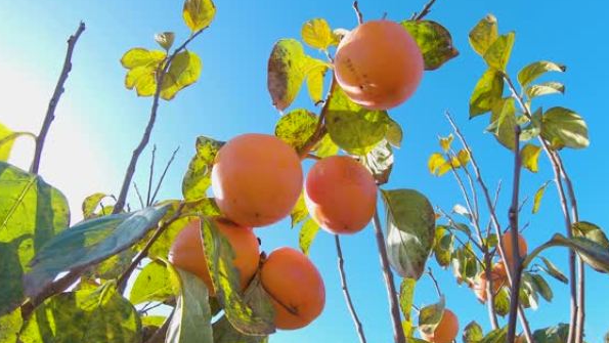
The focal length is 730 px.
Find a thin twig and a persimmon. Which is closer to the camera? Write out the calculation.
Thin twig: at (148, 126), depth: about 76.0 cm
Persimmon: at (256, 179), depth: about 59.0 cm
Depths: 59.0 < 76.0
Answer: persimmon
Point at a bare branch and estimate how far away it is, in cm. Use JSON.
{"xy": [55, 98], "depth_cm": 68.8}
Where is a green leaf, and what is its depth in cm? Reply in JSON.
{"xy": [89, 245], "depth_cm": 46.5}
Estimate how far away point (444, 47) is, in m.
0.681
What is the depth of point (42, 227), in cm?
52.6
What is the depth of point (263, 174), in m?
0.594
